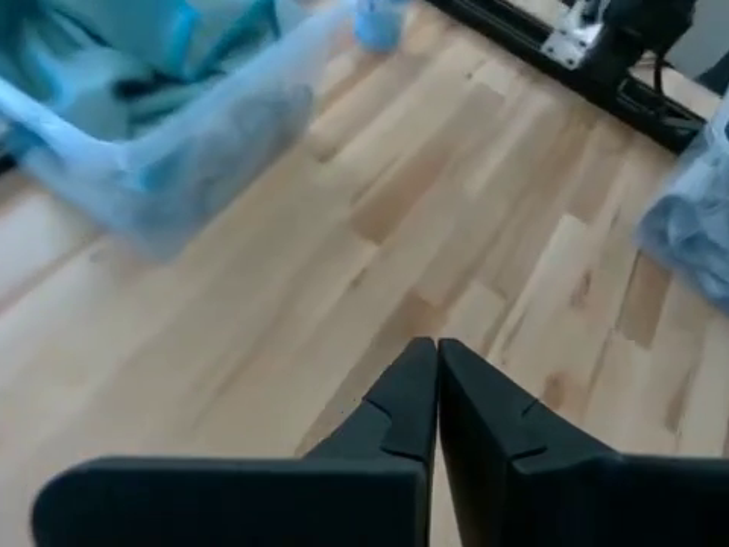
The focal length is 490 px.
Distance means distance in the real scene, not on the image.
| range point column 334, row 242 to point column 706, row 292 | 0.40 m |
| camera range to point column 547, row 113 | 0.60 m |
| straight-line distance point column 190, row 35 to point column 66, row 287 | 0.21 m |
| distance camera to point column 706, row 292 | 0.50 m |
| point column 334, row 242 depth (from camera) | 0.44 m |
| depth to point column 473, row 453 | 0.07 m |
